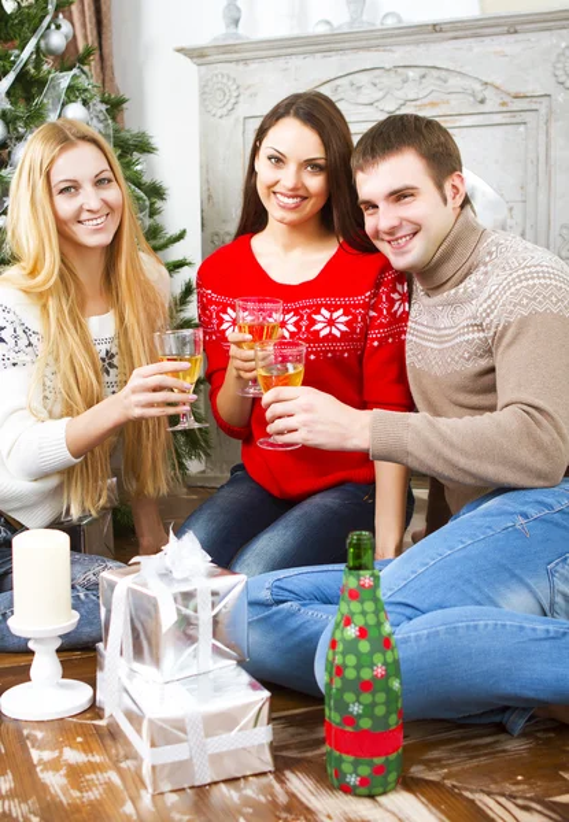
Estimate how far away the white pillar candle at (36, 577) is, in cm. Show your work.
Edge pixels: (38, 529), (41, 637)
Physical span ≈ 17.4 cm
Span in the image = sqrt((41 - 38)^2 + (637 - 529)^2) = 108 px
Focal length ≈ 990 px
Distance = focal length * physical span / span in the image = 990 * 17.4 / 108 = 159.5 cm
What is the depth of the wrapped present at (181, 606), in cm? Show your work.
Edge pixels: (172, 532), (172, 680)
Physical span ≈ 22.1 cm
Span in the image = 680 - 532 = 148 px
Distance = focal length * physical span / span in the image = 990 * 22.1 / 148 = 147.8 cm
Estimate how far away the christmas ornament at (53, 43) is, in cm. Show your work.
Edge pixels: (52, 26), (52, 56)
Physical span ≈ 9.1 cm
Span in the image = 56 - 26 = 30 px
Distance = focal length * physical span / span in the image = 990 * 9.1 / 30 = 300.3 cm
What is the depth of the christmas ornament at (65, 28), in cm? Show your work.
Edge pixels: (58, 14), (72, 38)
Physical span ≈ 8.7 cm
Span in the image = sqrt((72 - 58)^2 + (38 - 14)^2) = 28 px
Distance = focal length * physical span / span in the image = 990 * 8.7 / 28 = 307.6 cm
